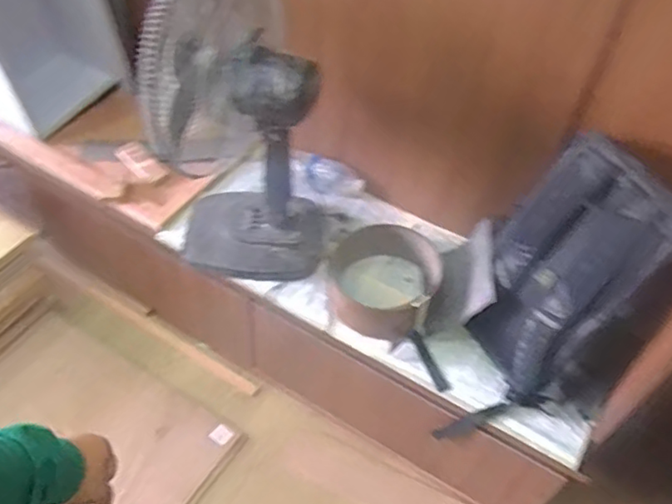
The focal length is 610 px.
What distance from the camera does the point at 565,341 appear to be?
1092 mm

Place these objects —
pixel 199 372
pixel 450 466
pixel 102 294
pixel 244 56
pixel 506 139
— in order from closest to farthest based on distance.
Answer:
pixel 244 56
pixel 506 139
pixel 450 466
pixel 199 372
pixel 102 294

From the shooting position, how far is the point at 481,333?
4.062ft

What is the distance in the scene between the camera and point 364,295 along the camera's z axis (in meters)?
1.27

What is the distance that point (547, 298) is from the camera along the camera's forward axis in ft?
3.65

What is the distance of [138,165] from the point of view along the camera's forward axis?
1573mm

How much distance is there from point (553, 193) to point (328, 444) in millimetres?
837

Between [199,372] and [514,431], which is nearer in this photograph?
[514,431]

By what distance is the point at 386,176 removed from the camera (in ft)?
4.83

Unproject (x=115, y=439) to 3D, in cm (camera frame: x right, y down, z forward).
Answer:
(-54.4, 46.3, 145.5)

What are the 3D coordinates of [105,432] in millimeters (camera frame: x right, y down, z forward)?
(-569, 445, 1458)

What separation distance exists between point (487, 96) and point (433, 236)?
0.38m

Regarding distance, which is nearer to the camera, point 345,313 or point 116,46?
point 345,313

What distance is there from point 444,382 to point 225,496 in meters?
0.63

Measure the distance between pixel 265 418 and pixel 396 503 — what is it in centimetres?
39.3

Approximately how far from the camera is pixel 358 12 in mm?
1331

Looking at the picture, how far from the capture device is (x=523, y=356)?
1148mm

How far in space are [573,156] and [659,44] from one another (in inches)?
8.18

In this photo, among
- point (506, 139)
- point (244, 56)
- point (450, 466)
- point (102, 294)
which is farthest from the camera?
point (102, 294)

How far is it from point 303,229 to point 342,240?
92mm

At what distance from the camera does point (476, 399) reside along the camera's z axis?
125.7 cm

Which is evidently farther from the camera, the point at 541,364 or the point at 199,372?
the point at 199,372

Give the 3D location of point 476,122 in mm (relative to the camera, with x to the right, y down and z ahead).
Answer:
(287, -262, 1270)
